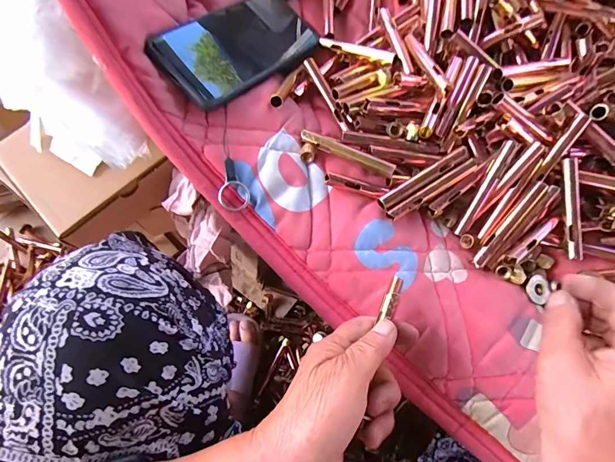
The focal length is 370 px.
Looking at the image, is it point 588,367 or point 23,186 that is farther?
point 23,186

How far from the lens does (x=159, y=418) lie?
21.7 centimetres

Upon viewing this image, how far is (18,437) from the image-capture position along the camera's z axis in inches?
7.58

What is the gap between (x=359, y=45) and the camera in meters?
0.38

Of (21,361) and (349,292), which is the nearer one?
(21,361)

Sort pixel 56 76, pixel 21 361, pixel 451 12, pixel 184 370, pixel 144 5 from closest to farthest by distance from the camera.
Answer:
1. pixel 21 361
2. pixel 184 370
3. pixel 56 76
4. pixel 144 5
5. pixel 451 12

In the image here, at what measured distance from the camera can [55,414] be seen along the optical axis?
7.47 inches

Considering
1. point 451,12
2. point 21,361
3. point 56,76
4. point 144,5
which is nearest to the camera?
point 21,361

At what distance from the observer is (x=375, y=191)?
0.31 metres

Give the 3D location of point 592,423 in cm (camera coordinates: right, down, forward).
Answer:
(14.8, 10.0, 19.2)

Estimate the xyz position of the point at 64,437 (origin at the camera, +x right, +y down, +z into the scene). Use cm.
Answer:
(-13.5, 11.5, 19.3)

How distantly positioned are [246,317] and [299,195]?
0.36 metres

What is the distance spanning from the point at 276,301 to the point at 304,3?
0.43m

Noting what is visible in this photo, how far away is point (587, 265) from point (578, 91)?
6.07 inches

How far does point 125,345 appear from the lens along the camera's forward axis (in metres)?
0.20

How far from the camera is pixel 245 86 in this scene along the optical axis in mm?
317

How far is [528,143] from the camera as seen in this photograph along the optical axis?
0.30 m

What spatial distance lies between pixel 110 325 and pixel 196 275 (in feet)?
0.68

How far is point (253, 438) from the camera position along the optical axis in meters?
0.20

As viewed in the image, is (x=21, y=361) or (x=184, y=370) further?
(x=184, y=370)

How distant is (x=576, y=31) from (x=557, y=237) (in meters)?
0.20

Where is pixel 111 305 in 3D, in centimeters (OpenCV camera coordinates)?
(-11.1, 4.2, 20.1)

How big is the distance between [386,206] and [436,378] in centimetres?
14.0
